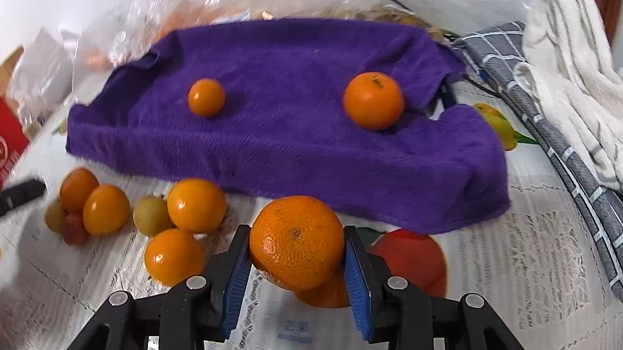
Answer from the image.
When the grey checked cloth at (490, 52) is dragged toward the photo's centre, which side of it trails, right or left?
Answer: Right
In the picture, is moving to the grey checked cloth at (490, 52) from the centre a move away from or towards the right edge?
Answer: Towards
